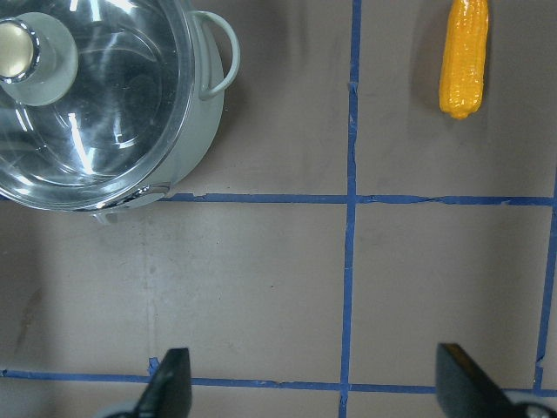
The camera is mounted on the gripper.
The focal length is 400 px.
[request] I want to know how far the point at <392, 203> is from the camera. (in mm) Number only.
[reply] 473
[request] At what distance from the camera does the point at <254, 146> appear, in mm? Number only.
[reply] 473
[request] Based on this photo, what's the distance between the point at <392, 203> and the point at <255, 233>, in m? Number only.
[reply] 0.167
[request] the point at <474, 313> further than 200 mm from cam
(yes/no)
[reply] Yes
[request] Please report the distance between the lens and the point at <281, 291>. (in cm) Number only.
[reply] 49.4
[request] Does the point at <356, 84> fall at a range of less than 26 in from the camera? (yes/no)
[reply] Yes
